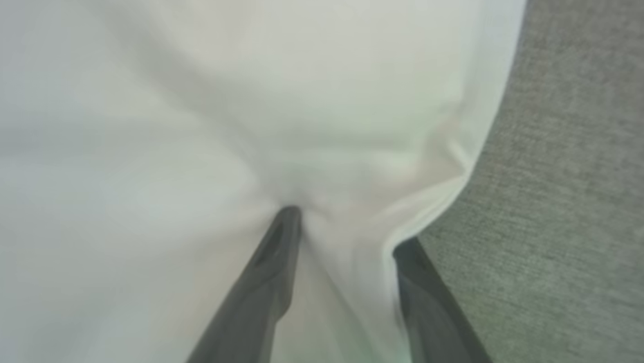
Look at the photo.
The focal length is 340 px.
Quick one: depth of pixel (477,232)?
about 8.4 cm
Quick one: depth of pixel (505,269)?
about 8.4 cm
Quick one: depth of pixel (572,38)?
about 7.5 cm
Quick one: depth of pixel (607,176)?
about 7.7 cm
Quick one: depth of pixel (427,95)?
about 9.3 cm
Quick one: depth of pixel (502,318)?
about 8.6 cm
